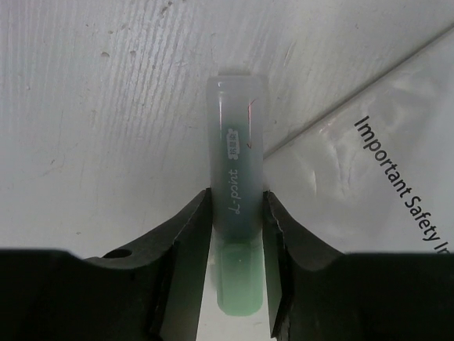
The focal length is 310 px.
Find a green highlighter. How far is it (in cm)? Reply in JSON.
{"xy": [236, 97], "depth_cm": 12.9}
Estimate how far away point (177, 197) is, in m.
0.154
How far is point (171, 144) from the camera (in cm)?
14.4
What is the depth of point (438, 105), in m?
0.132
